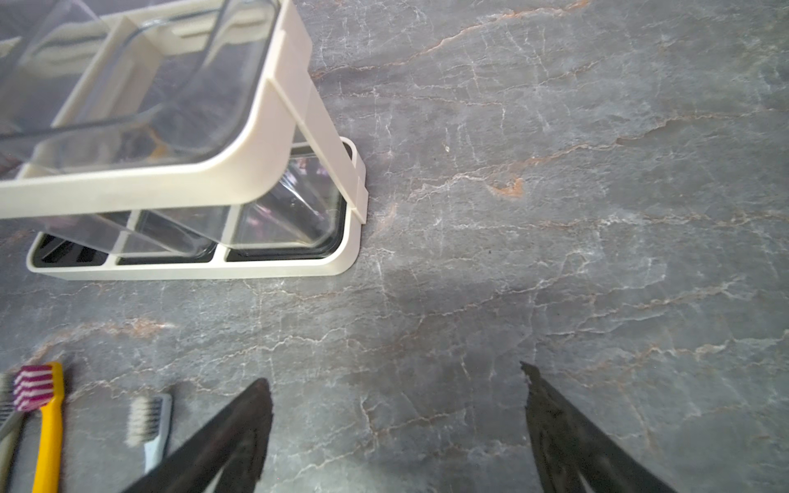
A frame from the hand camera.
**Question:** sideways offset the toothbrush holder near (x=128, y=187) vs gripper
Give it in meters.
**Answer:** 0.081 m to the left

**Question:** If the gripper moves 0.039 m in the direction it points, is it still short of the toothbrush holder near (x=128, y=187), or not? True or false?
**Answer:** false

